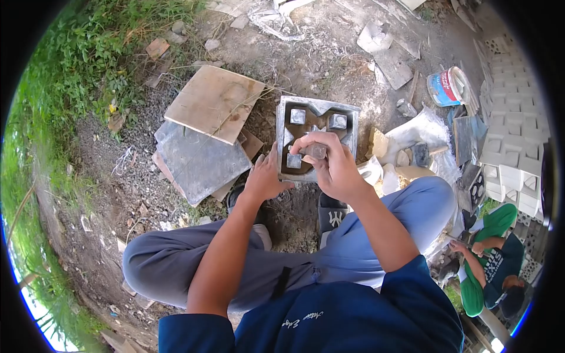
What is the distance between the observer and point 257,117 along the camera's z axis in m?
0.58

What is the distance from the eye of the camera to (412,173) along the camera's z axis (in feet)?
1.89

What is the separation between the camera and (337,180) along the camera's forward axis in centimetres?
25.7

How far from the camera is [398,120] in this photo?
1.970 feet

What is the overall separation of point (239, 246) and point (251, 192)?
11.5 centimetres

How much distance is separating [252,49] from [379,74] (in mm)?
507

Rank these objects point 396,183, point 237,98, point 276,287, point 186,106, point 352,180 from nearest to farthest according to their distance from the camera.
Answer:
point 352,180
point 276,287
point 186,106
point 237,98
point 396,183

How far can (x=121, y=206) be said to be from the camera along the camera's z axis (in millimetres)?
581

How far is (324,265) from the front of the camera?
1.398ft

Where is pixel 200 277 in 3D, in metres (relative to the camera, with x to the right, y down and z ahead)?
(-0.135, 0.163, 0.260)

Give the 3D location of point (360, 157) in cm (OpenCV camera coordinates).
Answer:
(30.8, -9.7, 63.0)

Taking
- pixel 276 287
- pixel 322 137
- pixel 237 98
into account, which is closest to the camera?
pixel 322 137

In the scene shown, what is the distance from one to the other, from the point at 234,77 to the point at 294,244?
643 mm

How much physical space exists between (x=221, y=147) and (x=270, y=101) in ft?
0.76

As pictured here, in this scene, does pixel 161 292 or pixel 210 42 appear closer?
pixel 161 292

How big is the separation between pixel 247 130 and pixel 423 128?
0.76 meters

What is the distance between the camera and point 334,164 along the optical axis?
0.776ft

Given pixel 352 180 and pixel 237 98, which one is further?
pixel 237 98

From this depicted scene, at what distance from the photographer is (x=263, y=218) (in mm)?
647

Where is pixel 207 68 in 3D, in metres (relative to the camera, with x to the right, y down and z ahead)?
(-0.244, -0.396, 0.500)

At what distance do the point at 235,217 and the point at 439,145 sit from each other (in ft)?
3.19

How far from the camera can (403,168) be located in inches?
24.41

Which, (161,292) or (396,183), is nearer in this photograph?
(161,292)
